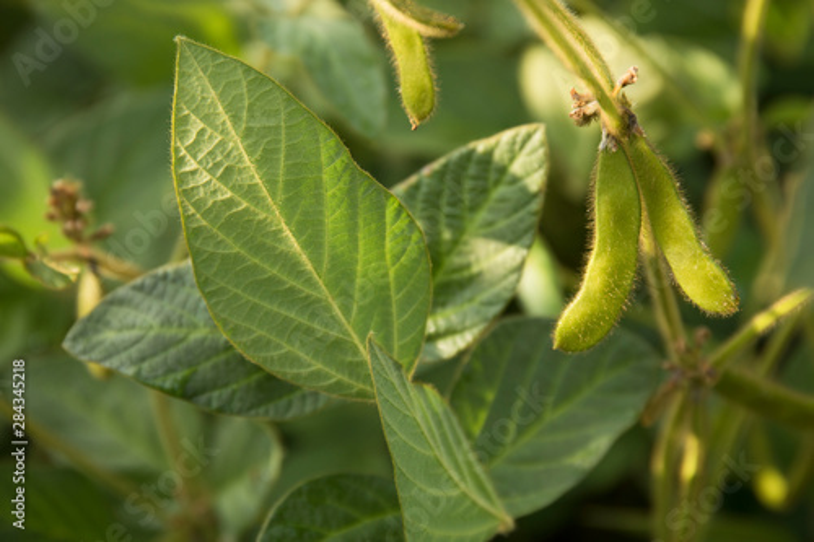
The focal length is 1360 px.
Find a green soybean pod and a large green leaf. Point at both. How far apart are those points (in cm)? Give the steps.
Green soybean pod: pixel (604, 256), depth ~ 28.3 cm
Large green leaf: pixel (290, 231), depth ~ 29.4 cm
Gap in the image plane ~ 6.6 cm
Depth gap = 29.4 - 28.3 = 1.1 cm
Total distance = sqrt(gap in the image plane**2 + depth gap**2) = sqrt(6.6**2 + 1.1**2) = 6.7 cm
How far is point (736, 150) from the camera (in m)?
0.44
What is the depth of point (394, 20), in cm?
28.6
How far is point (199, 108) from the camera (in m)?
0.28
